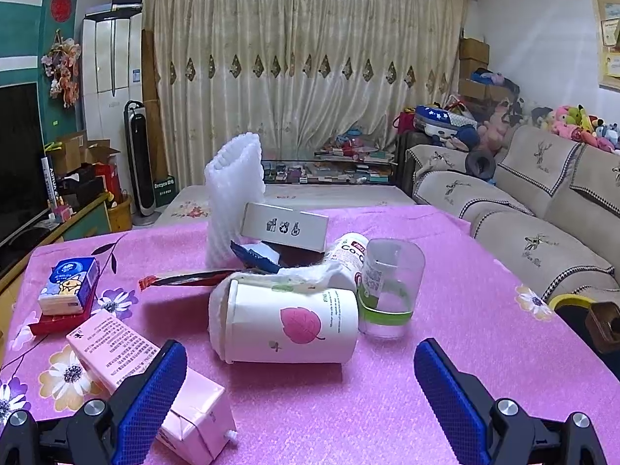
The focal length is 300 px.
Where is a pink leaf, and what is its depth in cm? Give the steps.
Location: (290, 324)
Edges: (282, 325), (321, 325)
Size in pixels = 321 - 282 = 39 px
Real size ≈ 2.4 cm
Distance = focal length * real size / size in pixels = 300 * 2.4 / 39 = 18.5 cm
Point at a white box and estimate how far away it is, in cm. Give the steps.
Location: (285, 228)
Edges: (243, 218), (326, 234)
Size in pixels = sqrt((326 - 243)^2 + (234 - 218)^2) = 85 px
Real size ≈ 7.1 cm
Distance = focal length * real size / size in pixels = 300 * 7.1 / 85 = 25.1 cm
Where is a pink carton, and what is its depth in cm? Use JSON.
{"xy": [194, 408], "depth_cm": 13.1}
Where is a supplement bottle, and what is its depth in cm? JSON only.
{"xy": [349, 255], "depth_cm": 26.8}
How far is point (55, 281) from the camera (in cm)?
23.9
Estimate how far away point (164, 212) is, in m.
1.845
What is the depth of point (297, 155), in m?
2.641
